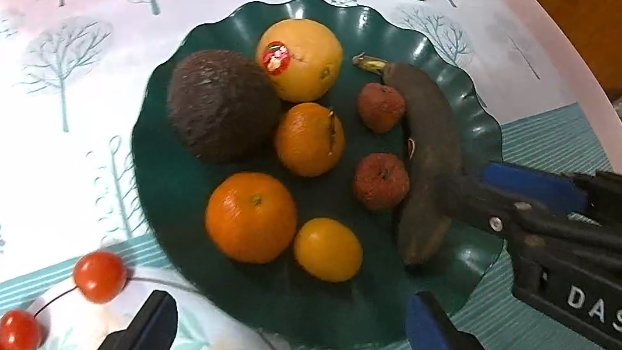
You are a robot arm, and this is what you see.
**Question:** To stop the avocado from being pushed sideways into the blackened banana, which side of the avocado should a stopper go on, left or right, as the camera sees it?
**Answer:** Right.

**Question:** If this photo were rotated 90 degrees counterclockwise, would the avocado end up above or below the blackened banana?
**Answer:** Below.

